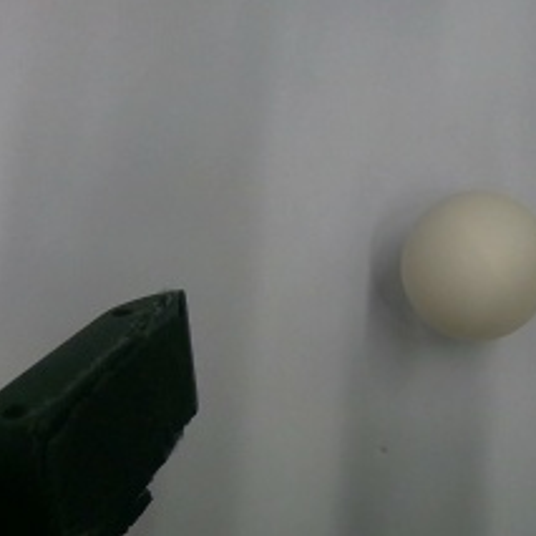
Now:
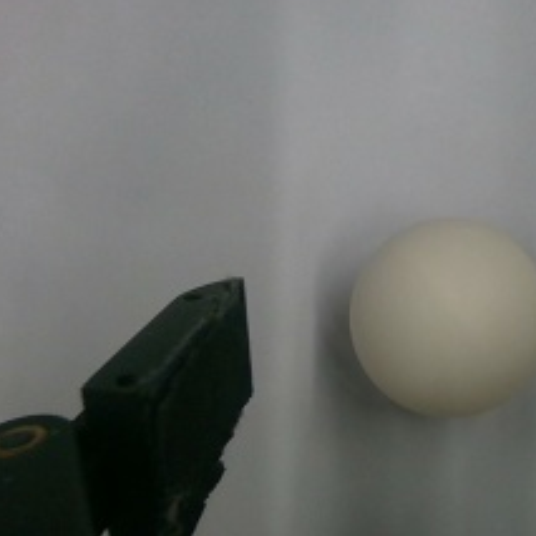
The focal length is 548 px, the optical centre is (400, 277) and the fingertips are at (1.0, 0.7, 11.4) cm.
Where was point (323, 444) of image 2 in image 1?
[371, 365]
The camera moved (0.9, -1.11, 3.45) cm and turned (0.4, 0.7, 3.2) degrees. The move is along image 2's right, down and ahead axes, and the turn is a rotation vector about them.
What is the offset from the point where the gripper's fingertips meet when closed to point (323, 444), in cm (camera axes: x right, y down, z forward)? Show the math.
Match in image 1: (371, 365)
Lens distortion: small
Corrected for the turn = (371, 365) rotated by (-0.4, -0.7, -3.2) degrees = (369, 371)
Shift in y = 371 − 444 = -73 px
Pixels from centre = 371 − 277 = 94 px
Depth = (focal length × move down − pixels from centre × move ahead) / shift = (548 × (-1.11) − 94 × 3.45) / (-73) = (-608.28 − 324.3) / (-73) = -932.58 / (-73) = 12.8 cm
Right of the camera = (x − centre x) × depth / focal length = (323 − 400) × 12.8 / 548 = -1.8 cm
Down from the camera = (y − centre y) × depth / focal length = (444 − 277) × 12.8 / 548 = 3.9 cm
From the fingertips = (right, down, depth) − fingertips = (-1.8, 3.9, 12.8) − (1.0, 0.7, 11.4) = (-2.8, 3.2, 1.4) cm
Would the fingertips close on that exact spot? no
